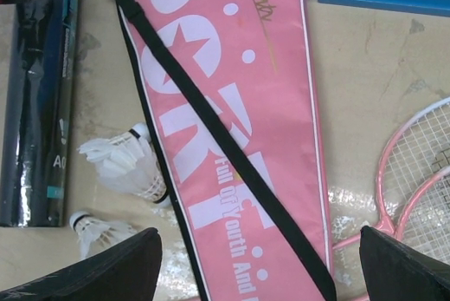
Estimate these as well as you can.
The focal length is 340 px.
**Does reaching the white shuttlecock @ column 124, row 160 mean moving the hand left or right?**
Left, as far as I can tell.

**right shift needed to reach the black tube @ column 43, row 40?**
no

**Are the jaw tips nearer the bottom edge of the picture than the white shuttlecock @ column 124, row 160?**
Yes.

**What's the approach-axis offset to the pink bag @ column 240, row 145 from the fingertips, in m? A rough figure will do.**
0.21 m from the fingertips.

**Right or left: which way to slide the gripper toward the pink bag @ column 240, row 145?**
I'm going with left.

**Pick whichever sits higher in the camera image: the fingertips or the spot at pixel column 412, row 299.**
The fingertips are higher in the camera image.

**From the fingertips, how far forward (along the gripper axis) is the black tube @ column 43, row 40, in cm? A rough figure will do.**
32 cm along the approach axis.

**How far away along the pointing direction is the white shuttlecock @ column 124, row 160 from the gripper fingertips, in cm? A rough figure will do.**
I'd say 19 cm.

